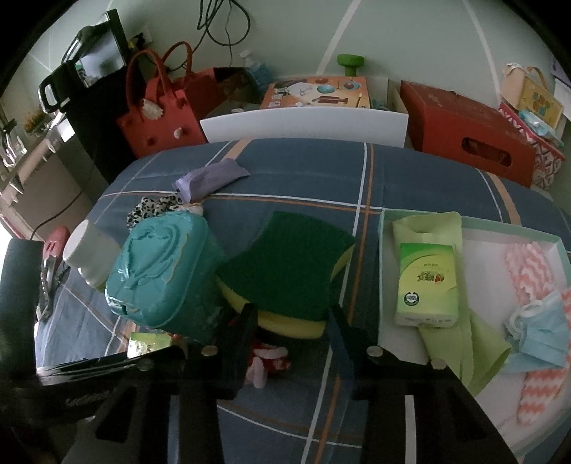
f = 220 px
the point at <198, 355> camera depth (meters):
0.071
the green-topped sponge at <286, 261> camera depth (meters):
0.148
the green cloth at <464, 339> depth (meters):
0.104
